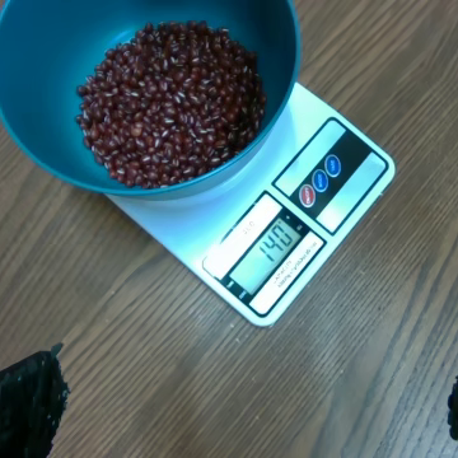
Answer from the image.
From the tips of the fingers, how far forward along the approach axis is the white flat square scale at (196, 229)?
Approx. 0.180 m.
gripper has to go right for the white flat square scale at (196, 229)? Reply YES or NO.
NO
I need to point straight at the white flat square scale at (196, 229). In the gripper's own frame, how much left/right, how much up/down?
Left 0.047 m, then down 0.051 m.
